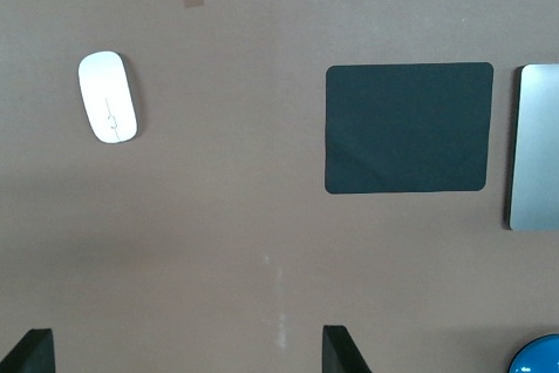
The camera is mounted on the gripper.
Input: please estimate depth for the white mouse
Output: 56.2cm
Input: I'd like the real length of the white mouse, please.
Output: 11.3cm
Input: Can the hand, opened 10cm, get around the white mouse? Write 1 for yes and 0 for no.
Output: 1
